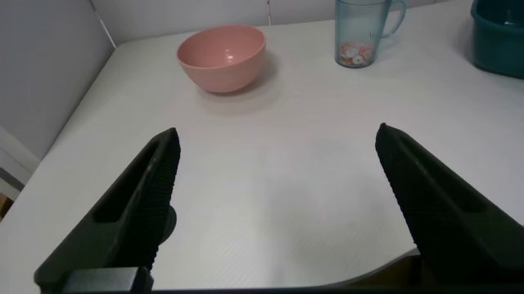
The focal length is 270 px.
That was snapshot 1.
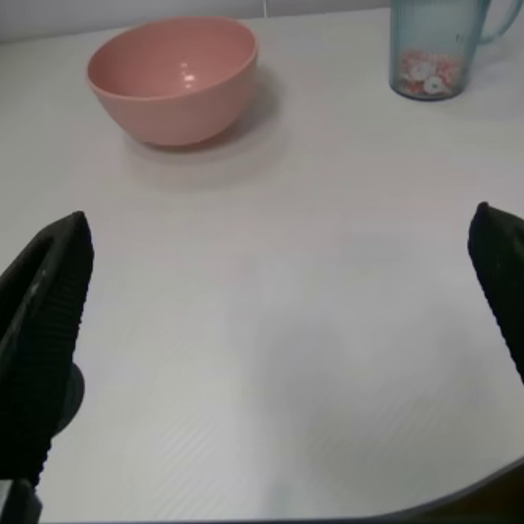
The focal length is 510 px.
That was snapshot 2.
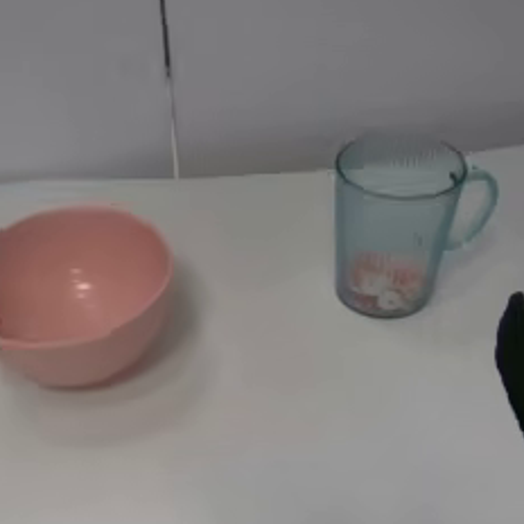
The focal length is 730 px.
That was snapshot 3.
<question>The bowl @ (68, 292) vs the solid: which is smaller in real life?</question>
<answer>the solid</answer>
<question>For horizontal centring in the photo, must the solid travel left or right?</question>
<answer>left</answer>
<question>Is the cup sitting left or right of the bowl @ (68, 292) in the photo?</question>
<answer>right</answer>
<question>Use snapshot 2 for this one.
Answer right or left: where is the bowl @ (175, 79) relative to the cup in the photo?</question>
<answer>left</answer>
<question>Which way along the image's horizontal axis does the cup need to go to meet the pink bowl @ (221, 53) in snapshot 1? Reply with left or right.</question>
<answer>left</answer>
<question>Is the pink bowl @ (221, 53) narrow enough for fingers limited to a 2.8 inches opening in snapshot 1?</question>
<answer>no</answer>
